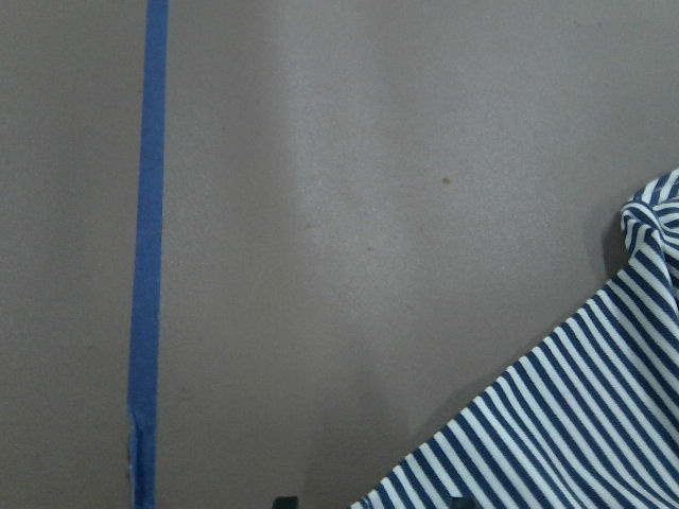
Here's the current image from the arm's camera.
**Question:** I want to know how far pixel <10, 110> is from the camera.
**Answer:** Its depth is about 20.8cm.

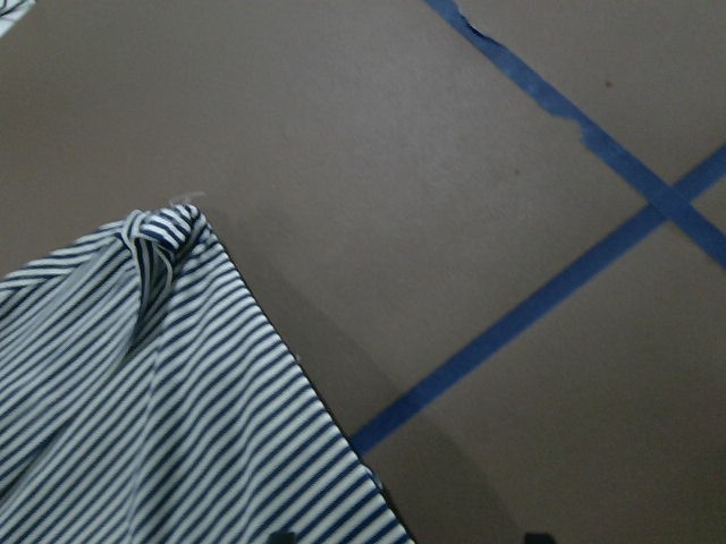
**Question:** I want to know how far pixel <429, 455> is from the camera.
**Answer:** Its depth is about 21.8cm.

